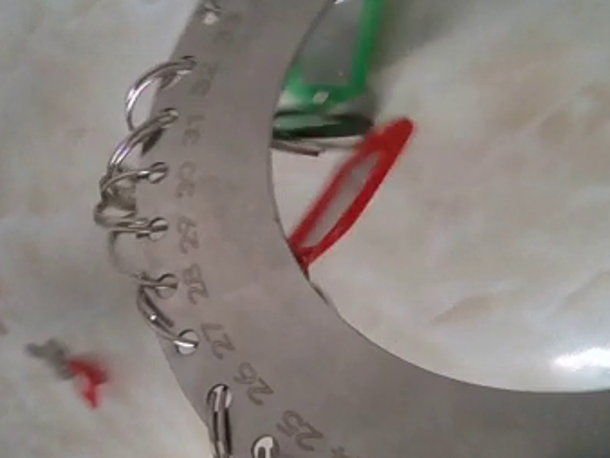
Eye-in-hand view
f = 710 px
What distance is the point at (x=536, y=293) from the camera at?
a. 18.9 cm
b. 9.0 cm
c. 4.3 cm
d. 2.1 cm
a

Need depth of the point at (x=44, y=87) from the camera.
a. 29.4 cm
b. 16.8 cm
a

In terms of distance from the camera, by what margin does the point at (x=495, y=237) exceed the point at (x=174, y=174)?
a. 2.7 cm
b. 5.1 cm
b

How far is the point at (x=495, y=237) from the point at (x=26, y=271)?
a. 14.9 cm
b. 28.4 cm
b

